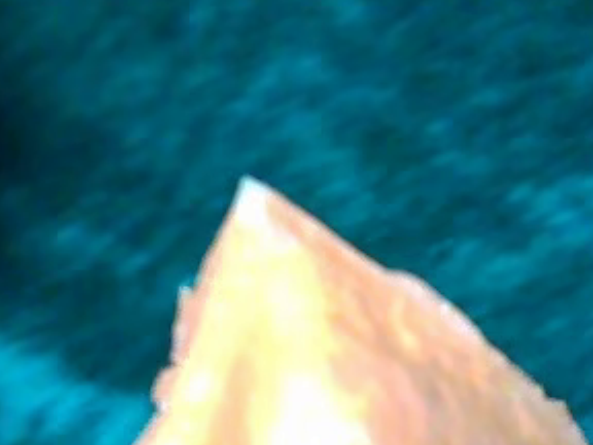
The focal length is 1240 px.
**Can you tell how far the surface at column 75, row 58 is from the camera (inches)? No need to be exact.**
10 inches.

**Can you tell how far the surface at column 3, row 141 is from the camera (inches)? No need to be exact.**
10 inches.

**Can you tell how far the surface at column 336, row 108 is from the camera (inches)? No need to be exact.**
10 inches.

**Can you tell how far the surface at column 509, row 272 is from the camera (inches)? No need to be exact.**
11 inches.

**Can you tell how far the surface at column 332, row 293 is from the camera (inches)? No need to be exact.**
4 inches.

